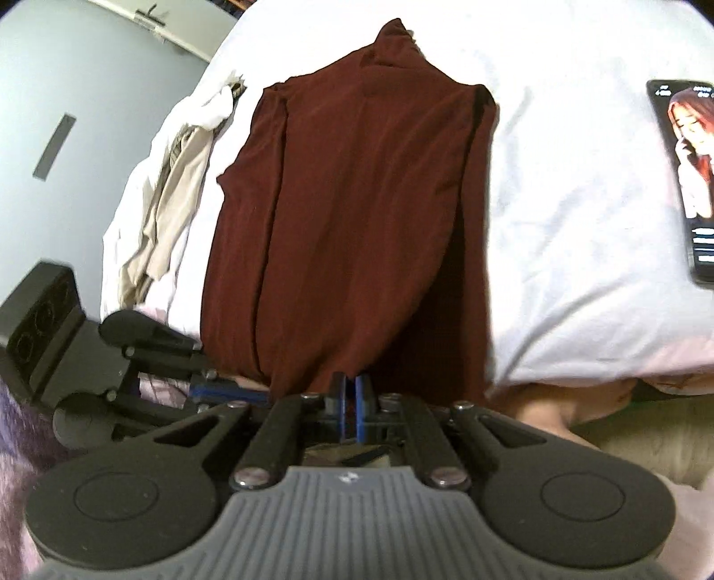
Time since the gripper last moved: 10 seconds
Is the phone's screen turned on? Yes, it is on.
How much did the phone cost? The photo doesn't show the phone's price, so I can't tell.
What depth would a depth sensor at the camera report for the spot at (418, 416) in inches? 3.4 inches.
Of the two, the dark red garment at (357, 214) and the white bed at (570, 214), which is closest to the camera? The white bed.
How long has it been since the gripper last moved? 10 seconds
Compute the depth of the spot at (388, 330) in camera coordinates. (in inches) 9.2 inches.
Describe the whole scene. A dark reddish-brown piece of clothing lies on a bed with a pale sheet, with a black gripper in the foreground. A phone with a lit screen rests to the right, and some white and beige cloth lies to the left near a grey surface.
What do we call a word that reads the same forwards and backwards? A word that reads the same in both directions is called a palindrome.
Which of these is closer to the viewer: the spot at (273, 125) or the spot at (93, 167)? The spot at (273, 125).
